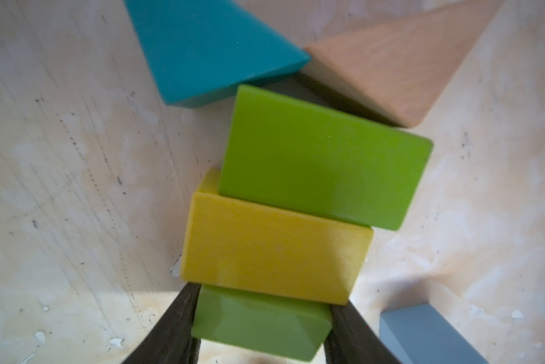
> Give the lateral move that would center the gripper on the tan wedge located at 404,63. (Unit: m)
0.041 m to the right
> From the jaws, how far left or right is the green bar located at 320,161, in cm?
1.8 cm to the right
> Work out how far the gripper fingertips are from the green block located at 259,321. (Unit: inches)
approx. 1.0 in
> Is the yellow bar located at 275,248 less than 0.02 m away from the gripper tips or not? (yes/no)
no
